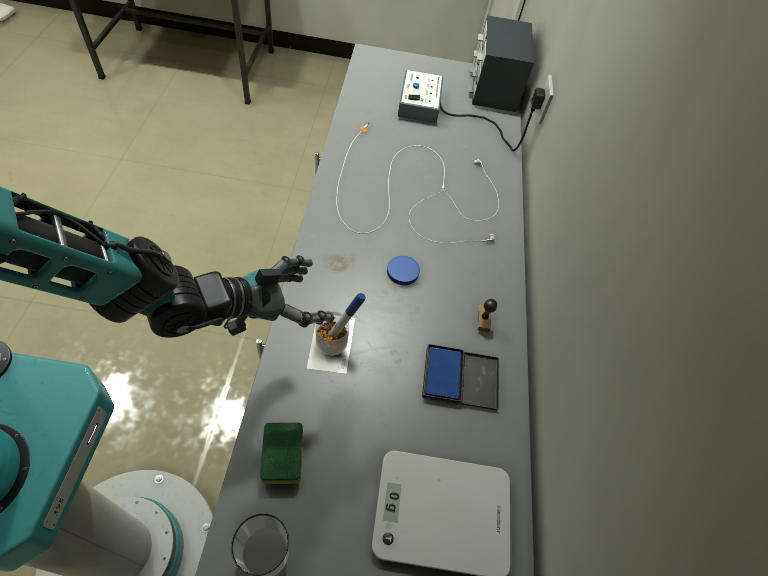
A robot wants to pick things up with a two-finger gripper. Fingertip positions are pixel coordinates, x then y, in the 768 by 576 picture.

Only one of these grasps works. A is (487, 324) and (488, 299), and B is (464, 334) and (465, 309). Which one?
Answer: A

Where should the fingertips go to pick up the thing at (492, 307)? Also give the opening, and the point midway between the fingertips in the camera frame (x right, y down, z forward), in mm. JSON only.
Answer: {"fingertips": [[474, 311], [499, 313]], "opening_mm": 52, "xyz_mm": [209, 49, 1052]}

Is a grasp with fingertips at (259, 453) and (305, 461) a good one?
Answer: Yes

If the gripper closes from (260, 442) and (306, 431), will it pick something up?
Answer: Yes

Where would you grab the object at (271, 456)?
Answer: [[257, 455], [308, 454]]

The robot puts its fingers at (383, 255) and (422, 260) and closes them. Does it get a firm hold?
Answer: No

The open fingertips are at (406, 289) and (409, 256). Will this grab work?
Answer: Yes

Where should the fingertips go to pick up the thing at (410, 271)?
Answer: [[383, 267], [423, 276]]

